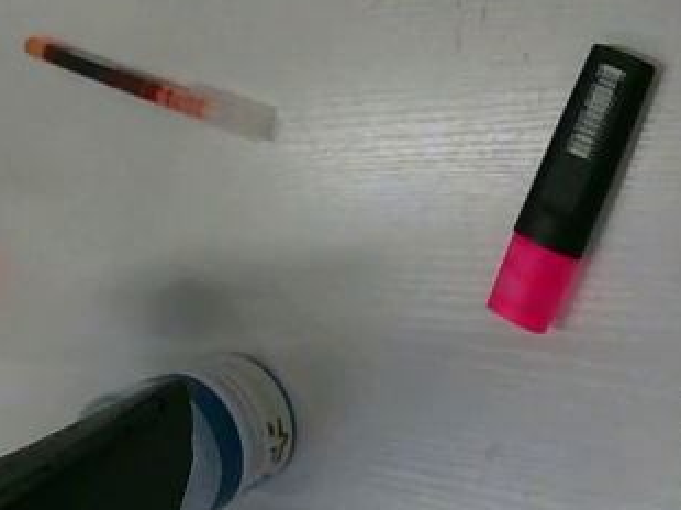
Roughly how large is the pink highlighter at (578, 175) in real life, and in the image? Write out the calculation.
True size: about 10.4 cm
Endpoints: (516, 323), (631, 54)
Size in the image = sqrt((631 - 516)^2 + (323 - 54)^2) = 293 px
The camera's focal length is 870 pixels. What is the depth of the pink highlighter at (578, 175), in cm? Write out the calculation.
Depth = focal length * true size / size in the image = 870 * 10.4 / 293 = 30.9 cm
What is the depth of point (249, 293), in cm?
39.1
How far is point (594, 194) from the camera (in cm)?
30.7
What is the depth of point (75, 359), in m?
0.444
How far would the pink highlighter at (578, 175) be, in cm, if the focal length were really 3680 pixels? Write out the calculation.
Depth = focal length * true size / size in the image = 3680 * 10.4 / 293 = 130.6 cm
